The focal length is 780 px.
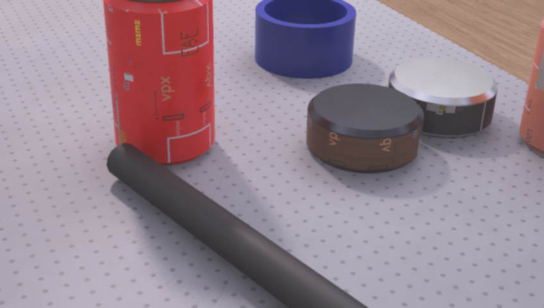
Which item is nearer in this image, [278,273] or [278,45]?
[278,273]

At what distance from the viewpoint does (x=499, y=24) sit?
2829 millimetres

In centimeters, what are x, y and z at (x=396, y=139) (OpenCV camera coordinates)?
(8.7, -1.0, 54.1)

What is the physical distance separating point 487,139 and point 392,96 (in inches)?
3.33

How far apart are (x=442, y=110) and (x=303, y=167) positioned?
11.7 centimetres

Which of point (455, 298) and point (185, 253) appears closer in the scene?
point (455, 298)

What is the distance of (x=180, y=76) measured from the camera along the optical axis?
1.709 feet

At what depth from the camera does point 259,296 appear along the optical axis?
0.436 meters

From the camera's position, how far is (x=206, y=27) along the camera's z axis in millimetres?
522

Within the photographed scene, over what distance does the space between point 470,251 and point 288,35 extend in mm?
279

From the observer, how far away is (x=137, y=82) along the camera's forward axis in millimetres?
521

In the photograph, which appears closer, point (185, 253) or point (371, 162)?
point (185, 253)

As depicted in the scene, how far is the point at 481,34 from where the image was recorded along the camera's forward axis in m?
2.729

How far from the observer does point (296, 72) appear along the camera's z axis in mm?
692

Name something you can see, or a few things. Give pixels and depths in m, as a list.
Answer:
- can (448, 95): 0.589 m

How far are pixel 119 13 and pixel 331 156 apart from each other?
0.176 metres

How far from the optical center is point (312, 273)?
416 mm

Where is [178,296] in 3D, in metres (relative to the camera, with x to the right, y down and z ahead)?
(-0.052, 0.079, 0.435)
